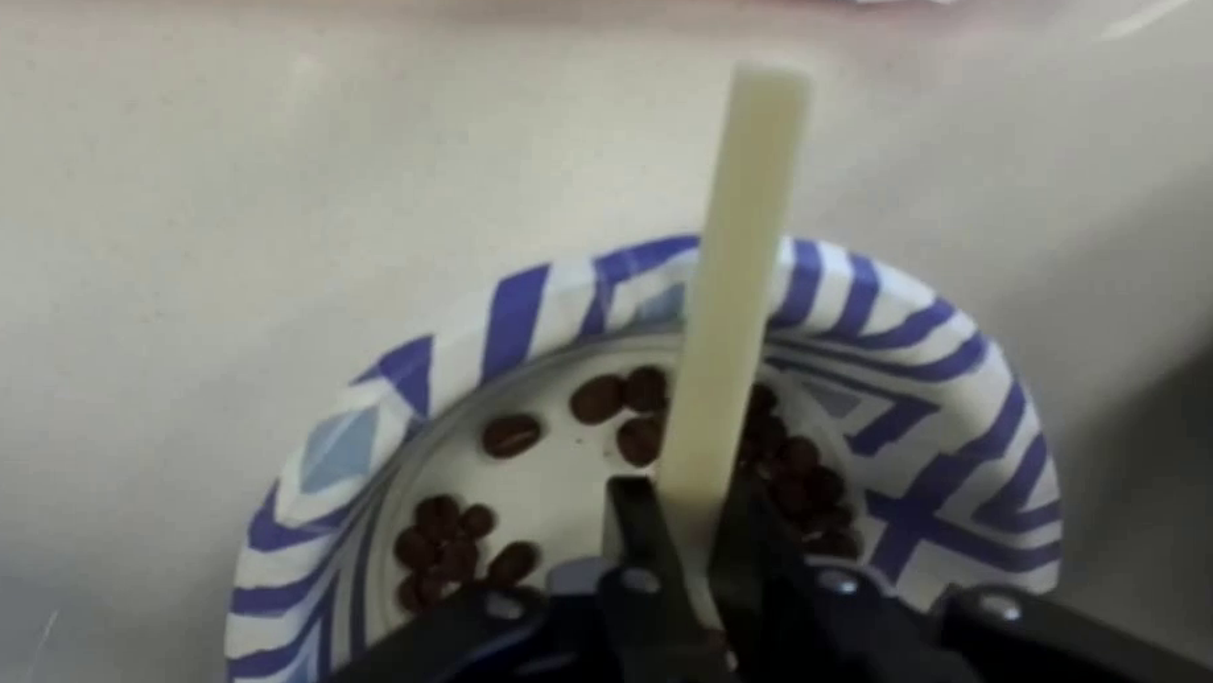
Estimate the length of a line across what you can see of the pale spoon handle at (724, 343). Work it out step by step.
Physical size ≈ 1.1 cm
Edges: (683, 336), (760, 350)
Size in the image = √((760 − 683)² + (350 − 336)²) = 78 px
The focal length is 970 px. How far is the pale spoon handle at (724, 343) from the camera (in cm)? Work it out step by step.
Depth = focal length × physical size ÷ size in the image = 970 × 1.1 ÷ 78 = 13.7 cm
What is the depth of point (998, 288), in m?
0.188
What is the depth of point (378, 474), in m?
0.147
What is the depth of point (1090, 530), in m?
0.221
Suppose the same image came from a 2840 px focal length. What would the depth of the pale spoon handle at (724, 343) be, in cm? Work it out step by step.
Depth = focal length × physical size ÷ size in the image = 2840 × 1.1 ÷ 78 = 40.1 cm
